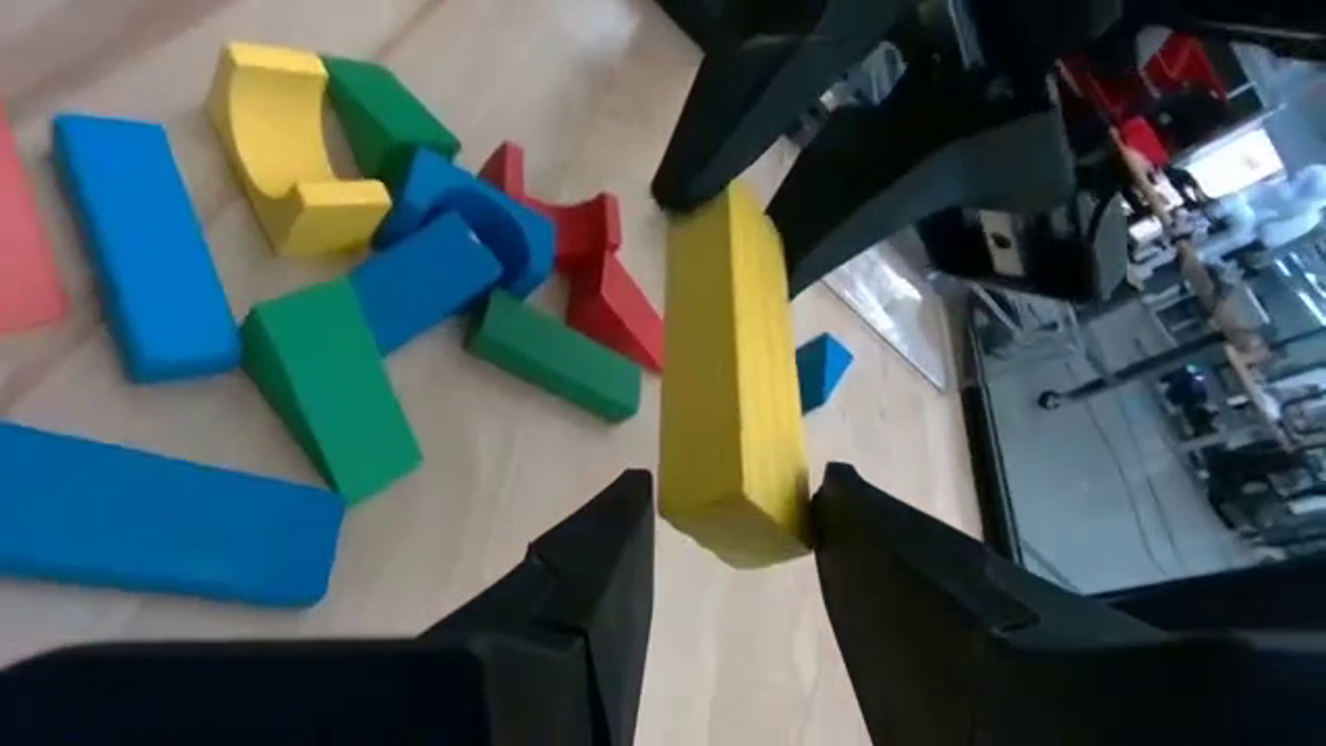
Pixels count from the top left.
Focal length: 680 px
The length of the long blue block seen at (162, 297) is what? (in mm) Format: JSON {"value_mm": 75}
How far does the camera sit from the yellow block seen at (320, 210)? (in mm) Format: JSON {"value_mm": 204}
Give the 3D distance separating the yellow block seen at (320, 210) and the long blue block seen at (162, 297). (in mm) Format: JSON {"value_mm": 49}
Along the viewing direction, how far away is the long blue block seen at (162, 297)? (in mm) Format: JSON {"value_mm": 176}
